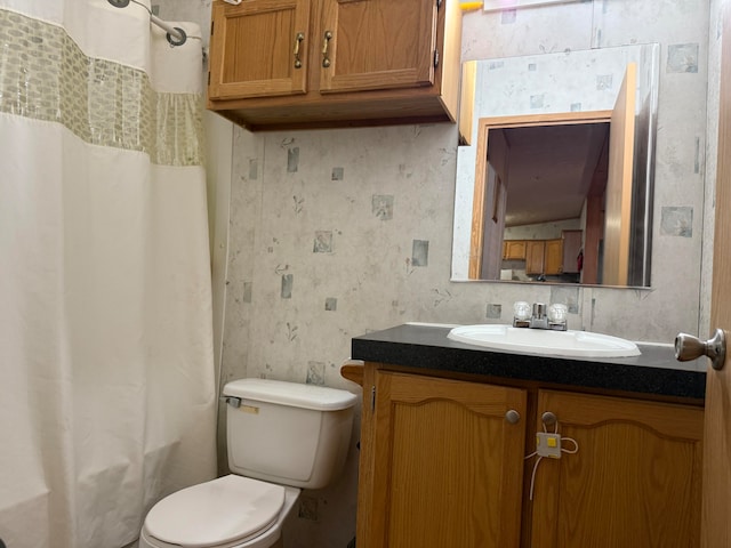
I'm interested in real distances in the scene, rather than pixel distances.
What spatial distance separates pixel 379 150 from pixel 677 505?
53.5 inches

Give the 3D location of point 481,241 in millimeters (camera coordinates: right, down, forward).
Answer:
(393, -110, 1712)

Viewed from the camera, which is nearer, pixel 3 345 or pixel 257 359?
pixel 3 345

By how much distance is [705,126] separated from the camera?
1484mm

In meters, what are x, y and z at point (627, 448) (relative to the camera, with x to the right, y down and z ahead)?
(0.55, 0.37, 1.06)

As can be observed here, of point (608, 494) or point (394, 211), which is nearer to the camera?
point (608, 494)

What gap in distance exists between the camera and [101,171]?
1.65m

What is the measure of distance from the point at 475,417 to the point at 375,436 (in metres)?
0.26

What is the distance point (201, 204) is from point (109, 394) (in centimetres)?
75

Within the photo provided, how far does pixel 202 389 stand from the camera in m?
1.91

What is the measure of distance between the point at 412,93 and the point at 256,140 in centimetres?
78

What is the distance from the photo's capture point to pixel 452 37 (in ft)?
5.32

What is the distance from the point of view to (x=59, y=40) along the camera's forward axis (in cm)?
145

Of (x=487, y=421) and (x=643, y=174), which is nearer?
(x=487, y=421)

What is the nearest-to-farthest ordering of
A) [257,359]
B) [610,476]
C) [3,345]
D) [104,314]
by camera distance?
1. [610,476]
2. [3,345]
3. [104,314]
4. [257,359]

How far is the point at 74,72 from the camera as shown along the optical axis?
154 centimetres

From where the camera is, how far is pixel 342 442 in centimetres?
173

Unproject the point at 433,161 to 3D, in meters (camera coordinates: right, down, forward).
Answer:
(0.24, -0.40, 1.77)

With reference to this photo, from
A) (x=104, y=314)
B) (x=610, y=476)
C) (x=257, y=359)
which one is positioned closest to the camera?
(x=610, y=476)

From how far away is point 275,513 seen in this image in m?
1.46

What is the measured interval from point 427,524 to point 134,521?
1085 mm

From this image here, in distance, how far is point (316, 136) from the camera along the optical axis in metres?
1.93

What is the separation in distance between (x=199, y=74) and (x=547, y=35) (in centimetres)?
128
